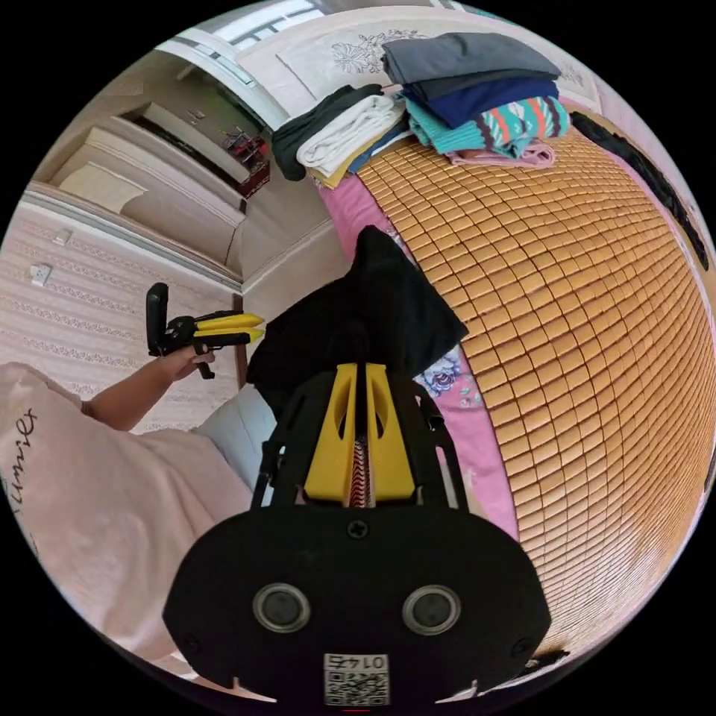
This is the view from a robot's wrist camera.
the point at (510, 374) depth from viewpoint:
25.0 cm
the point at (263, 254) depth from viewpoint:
143.2 cm
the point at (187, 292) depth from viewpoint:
100.8 cm
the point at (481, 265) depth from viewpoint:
28.0 cm
